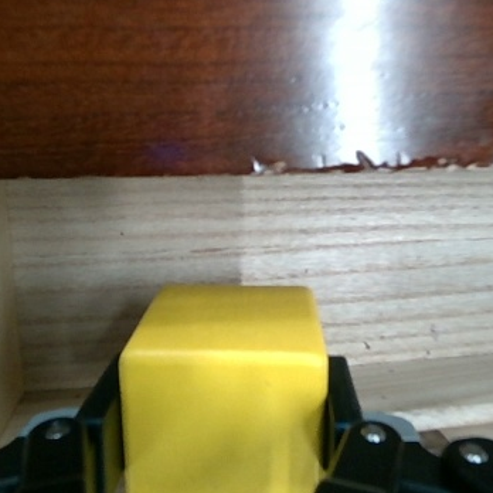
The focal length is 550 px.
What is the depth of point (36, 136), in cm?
12.9
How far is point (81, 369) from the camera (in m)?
0.23
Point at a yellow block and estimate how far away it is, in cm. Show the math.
Pixel: (224, 374)
Edge pixels: (123, 405), (322, 405)
Size in pixels = 322 - 123 = 199 px
Real size ~ 4.8 cm
Depth = focal length * real size / size in pixels = 550 * 4.8 / 199 = 13.3 cm
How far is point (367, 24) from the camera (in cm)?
13.7
